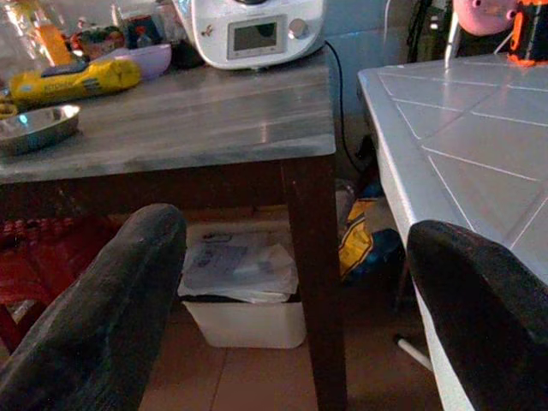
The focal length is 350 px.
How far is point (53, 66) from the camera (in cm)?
83.6
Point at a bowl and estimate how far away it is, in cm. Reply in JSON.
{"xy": [26, 124], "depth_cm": 55.9}
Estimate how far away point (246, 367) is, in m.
0.931
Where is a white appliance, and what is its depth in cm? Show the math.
Location: (238, 33)
Endpoints: (193, 34), (322, 34)
Span in the image = 322 - 193 = 129 px
True span: about 27.1 cm
Distance = focal length * true span / span in the image = 350 * 27.1 / 129 = 73.5 cm
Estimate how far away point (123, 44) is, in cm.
91.6
